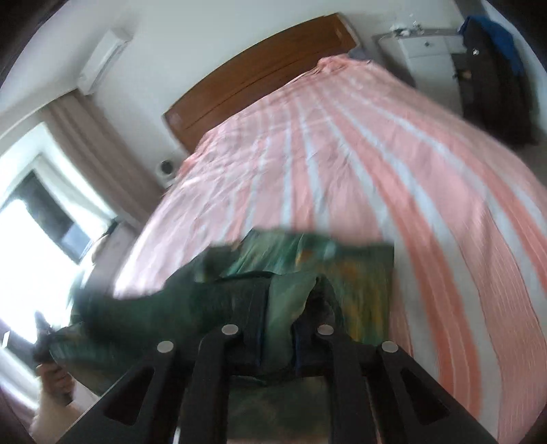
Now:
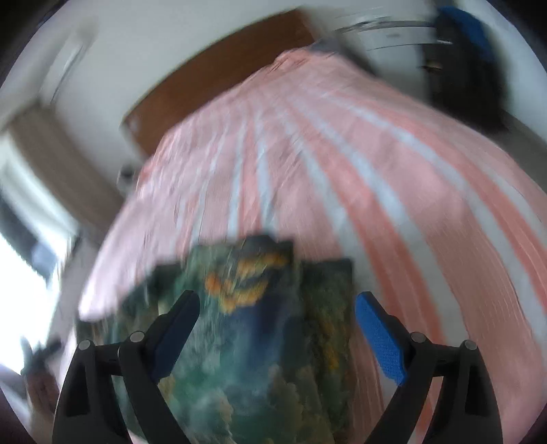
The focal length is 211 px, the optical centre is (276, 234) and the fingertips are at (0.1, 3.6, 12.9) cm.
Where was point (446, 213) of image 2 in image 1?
[471, 216]
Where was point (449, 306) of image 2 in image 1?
[471, 295]
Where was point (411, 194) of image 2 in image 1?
[443, 198]
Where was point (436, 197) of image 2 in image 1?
[464, 202]
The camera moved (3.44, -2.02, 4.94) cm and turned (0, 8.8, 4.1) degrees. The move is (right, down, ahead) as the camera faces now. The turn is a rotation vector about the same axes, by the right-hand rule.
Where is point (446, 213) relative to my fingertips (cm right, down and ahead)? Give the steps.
Match in image 1: (471, 216)
Lens distortion: too large to triangulate
Depth by eye: about 21.0 cm
Right of the camera: about 22.4 cm
Down from the camera: about -2.9 cm
From the fingertips = (right, down, depth) - fingertips = (22.4, -2.9, 21.0) - (0.1, 3.6, 12.9) = (22.3, -6.5, 8.1) cm
Would closing now pinch that exact spot? no
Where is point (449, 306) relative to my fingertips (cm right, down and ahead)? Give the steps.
Match in image 1: (471, 295)
Lens distortion: too large to triangulate
Depth by eye: about 15.8 cm
Right of the camera: about 18.4 cm
Down from the camera: about 7.7 cm
From the fingertips = (right, down, depth) - fingertips = (18.4, 7.7, 15.8) - (0.1, 3.6, 12.9) = (18.3, 4.1, 2.9) cm
Would closing now pinch that exact spot? no
